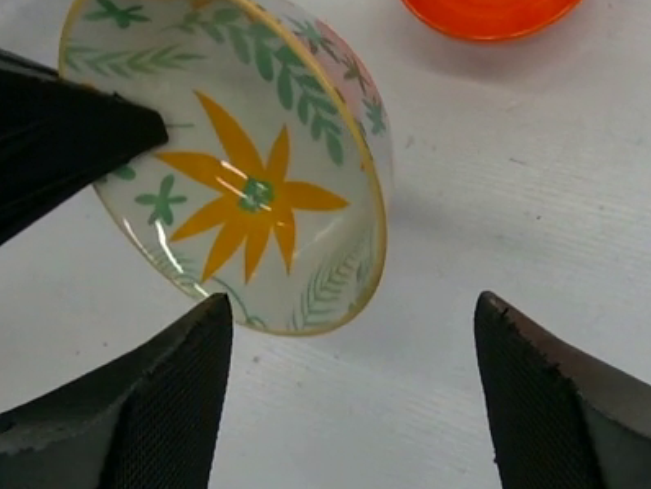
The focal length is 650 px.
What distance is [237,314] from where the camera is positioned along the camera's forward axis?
22.0 cm

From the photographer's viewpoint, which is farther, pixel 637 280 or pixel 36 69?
pixel 637 280

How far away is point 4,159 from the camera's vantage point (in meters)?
0.188

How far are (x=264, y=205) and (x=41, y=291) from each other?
266mm

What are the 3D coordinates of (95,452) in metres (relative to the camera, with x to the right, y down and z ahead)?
(-0.027, 0.024, 0.077)

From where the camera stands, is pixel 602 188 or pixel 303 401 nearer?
pixel 602 188

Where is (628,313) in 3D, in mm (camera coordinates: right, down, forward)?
(160, 36, 333)

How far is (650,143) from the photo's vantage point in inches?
13.08

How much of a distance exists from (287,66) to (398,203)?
0.593ft

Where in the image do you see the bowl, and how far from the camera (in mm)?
(233, 192), 235 mm

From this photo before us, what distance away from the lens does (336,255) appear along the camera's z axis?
21.0 centimetres

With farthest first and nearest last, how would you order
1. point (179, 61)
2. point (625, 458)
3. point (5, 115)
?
point (179, 61)
point (5, 115)
point (625, 458)

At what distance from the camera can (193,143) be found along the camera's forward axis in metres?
0.228

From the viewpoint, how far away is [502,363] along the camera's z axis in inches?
4.89

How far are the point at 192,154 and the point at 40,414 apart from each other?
0.154 m

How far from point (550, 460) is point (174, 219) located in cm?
16.7

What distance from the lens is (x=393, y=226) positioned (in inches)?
14.59

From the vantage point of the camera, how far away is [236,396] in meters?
0.393
